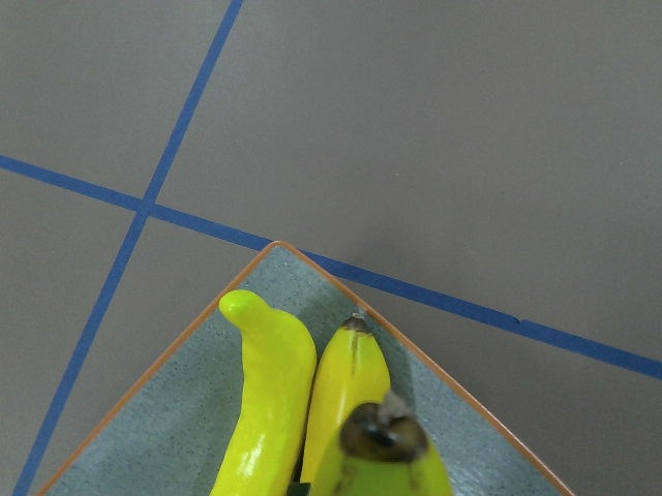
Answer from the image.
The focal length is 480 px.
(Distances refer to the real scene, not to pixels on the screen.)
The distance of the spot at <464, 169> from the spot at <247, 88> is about 174 millimetres.
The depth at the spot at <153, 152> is 367 millimetres.
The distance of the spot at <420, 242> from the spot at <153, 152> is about 213 millimetres.
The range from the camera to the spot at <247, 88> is 367 millimetres.
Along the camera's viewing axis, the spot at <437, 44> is 350 millimetres out.
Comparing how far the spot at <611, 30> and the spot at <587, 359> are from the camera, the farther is the spot at <611, 30>.
